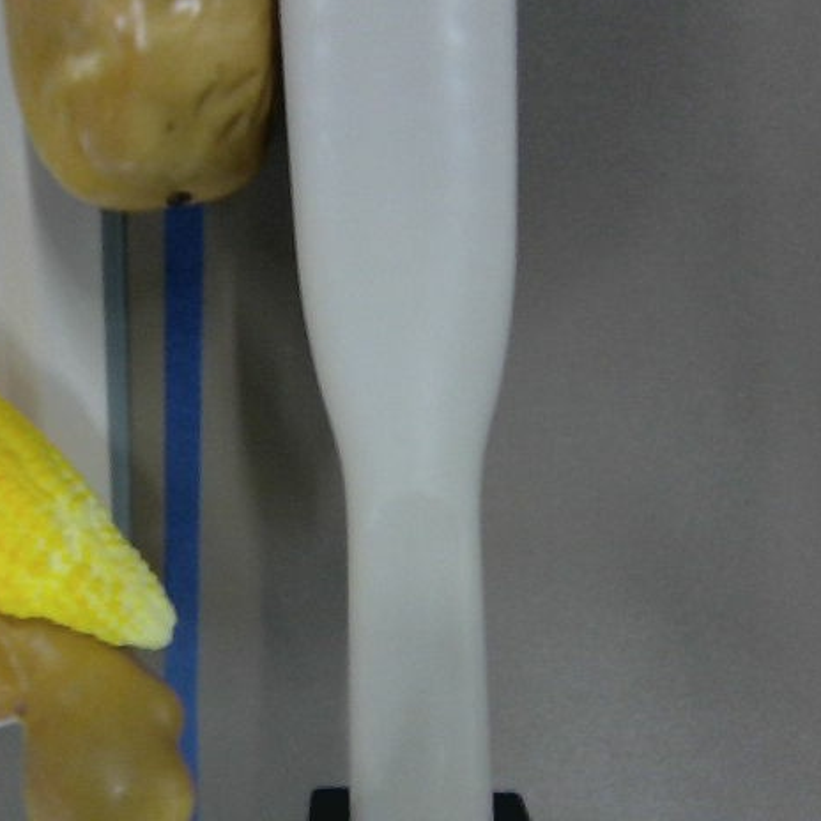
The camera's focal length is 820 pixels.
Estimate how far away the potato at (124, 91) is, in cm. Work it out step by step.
Physical size ≈ 4.7 cm
Edges: (16, 91), (273, 91)
Size in pixels = 273 − 16 = 257 px
Distance from the camera = focal length × physical size / size in pixels = 820 × 4.7 / 257 = 15.0 cm
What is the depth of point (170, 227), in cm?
20.8
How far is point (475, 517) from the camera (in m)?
0.128
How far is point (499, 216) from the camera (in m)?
0.125
